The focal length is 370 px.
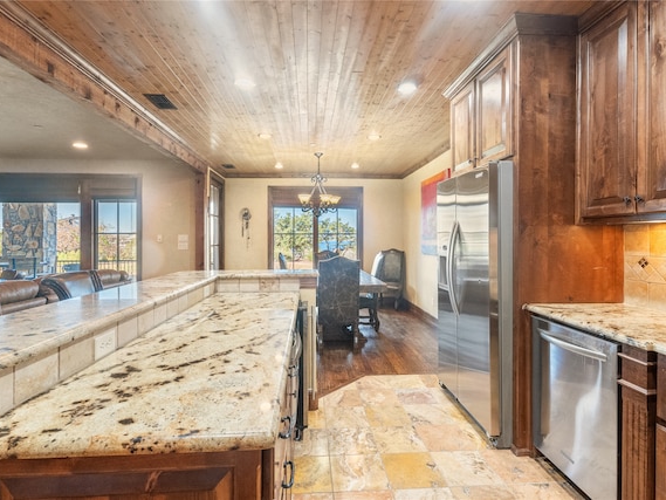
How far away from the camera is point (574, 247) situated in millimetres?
2165

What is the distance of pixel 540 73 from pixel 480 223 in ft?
2.92

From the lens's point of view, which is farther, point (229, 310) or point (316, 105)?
point (316, 105)

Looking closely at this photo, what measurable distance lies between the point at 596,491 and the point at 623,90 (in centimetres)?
188

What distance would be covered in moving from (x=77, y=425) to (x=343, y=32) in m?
2.25

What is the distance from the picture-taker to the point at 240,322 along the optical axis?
5.25ft

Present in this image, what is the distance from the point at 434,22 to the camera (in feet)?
6.89

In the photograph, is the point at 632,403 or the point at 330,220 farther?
the point at 330,220

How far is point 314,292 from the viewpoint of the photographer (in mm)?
2528

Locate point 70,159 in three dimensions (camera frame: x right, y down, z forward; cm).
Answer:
(-404, -139, 568)

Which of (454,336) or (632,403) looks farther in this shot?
(454,336)

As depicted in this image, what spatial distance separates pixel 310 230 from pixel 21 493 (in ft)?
21.0

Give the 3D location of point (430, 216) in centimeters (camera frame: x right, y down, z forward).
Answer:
(140, -49, 538)

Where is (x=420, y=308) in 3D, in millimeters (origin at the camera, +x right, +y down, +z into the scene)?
(1388, 927, 5899)

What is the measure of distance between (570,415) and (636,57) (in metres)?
1.73

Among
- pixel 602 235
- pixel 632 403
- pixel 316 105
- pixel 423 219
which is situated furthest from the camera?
pixel 423 219

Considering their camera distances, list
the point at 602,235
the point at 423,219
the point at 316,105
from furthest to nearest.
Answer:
the point at 423,219, the point at 316,105, the point at 602,235

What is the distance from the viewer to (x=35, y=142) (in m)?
4.75

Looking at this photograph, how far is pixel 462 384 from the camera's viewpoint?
8.61ft

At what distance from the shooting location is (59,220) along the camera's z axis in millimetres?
5926

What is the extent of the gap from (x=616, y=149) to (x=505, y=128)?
22.3 inches

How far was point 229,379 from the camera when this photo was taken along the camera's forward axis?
96 centimetres

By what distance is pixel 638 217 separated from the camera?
1802 millimetres
